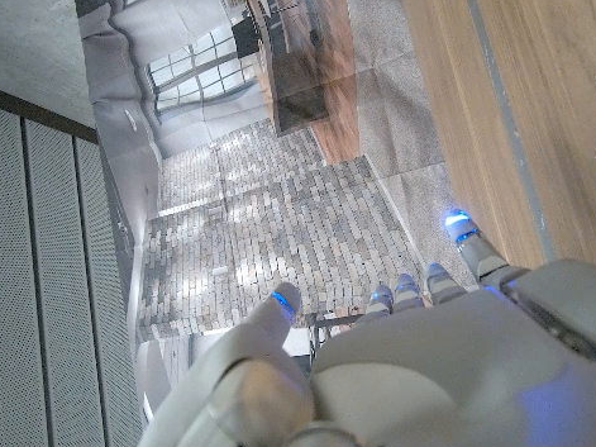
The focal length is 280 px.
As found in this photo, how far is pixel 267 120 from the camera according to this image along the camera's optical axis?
0.652 metres

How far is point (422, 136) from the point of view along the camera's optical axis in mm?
527

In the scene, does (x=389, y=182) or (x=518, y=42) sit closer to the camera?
(x=518, y=42)

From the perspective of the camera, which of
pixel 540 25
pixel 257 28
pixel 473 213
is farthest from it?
pixel 257 28

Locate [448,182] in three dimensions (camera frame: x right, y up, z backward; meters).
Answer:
(0.285, 0.070, -0.501)

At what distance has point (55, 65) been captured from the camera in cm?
129.2

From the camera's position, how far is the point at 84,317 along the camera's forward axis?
1384 mm

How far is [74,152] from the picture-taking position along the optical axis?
159.1cm

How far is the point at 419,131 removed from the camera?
0.530m

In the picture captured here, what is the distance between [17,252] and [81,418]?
673 mm

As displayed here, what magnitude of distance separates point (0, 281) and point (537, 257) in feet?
5.341

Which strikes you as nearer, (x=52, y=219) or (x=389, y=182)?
(x=389, y=182)

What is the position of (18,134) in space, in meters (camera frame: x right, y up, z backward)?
(-1.192, 0.346, -1.395)

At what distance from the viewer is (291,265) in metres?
0.618

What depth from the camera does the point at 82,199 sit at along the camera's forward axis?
5.087 ft

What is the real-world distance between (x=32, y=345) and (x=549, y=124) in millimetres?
1645

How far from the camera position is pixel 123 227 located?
796mm

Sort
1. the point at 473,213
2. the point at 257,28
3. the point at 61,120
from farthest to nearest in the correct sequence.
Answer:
the point at 61,120 → the point at 257,28 → the point at 473,213

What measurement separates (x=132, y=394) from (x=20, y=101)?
4.356 feet

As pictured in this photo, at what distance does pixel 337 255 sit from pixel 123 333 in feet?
4.600

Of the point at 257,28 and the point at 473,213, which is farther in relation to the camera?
the point at 257,28

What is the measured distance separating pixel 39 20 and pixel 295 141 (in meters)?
1.099

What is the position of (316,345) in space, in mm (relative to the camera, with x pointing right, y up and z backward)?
(43, -239, -586)
